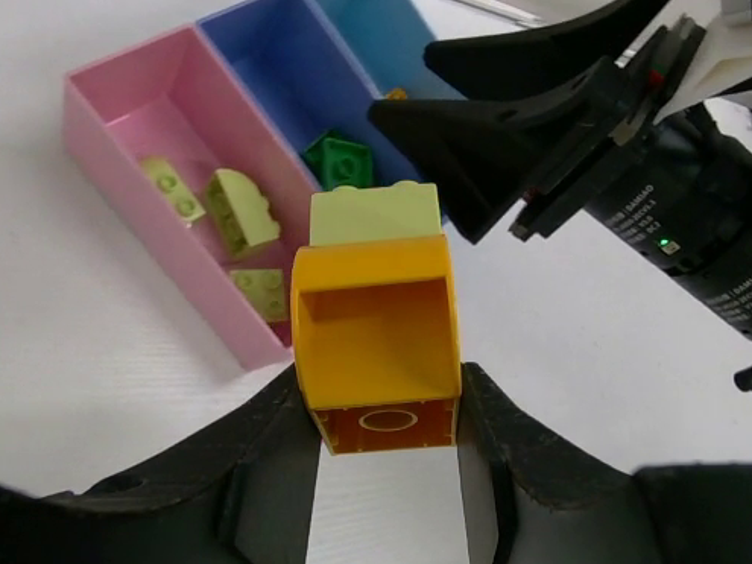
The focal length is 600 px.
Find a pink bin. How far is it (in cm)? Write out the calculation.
Pixel: (164, 99)
Endpoints: (145, 242), (280, 137)
Apparent span = √((280 - 145)² + (242 - 137)²) = 171 px
True span ≈ 9.5 cm
Depth = focal length · true span / apparent span = 600 · 9.5 / 171 = 33.3 cm
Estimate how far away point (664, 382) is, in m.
0.553
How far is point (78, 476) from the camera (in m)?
0.298
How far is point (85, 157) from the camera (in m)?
0.311
